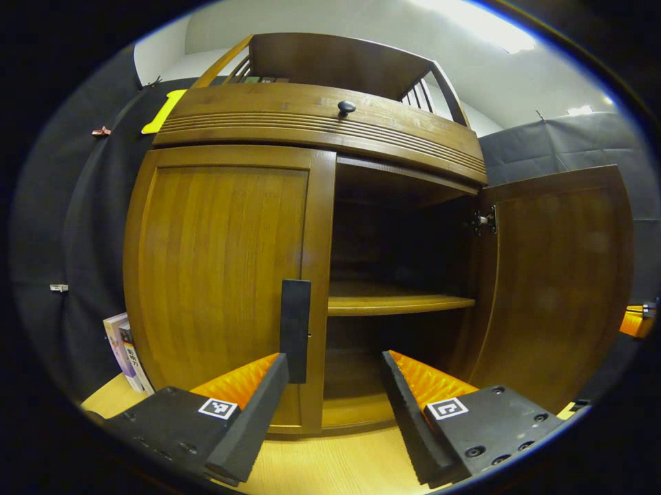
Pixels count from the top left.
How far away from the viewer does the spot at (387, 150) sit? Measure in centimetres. approximately 26.9 centimetres
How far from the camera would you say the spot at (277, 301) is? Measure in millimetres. approximately 241 millimetres
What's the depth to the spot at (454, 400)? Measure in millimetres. approximately 63 millimetres
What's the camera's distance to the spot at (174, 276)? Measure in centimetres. approximately 21.5 centimetres
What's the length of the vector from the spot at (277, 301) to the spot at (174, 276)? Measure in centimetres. approximately 13.3 centimetres
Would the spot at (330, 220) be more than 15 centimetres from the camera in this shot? yes
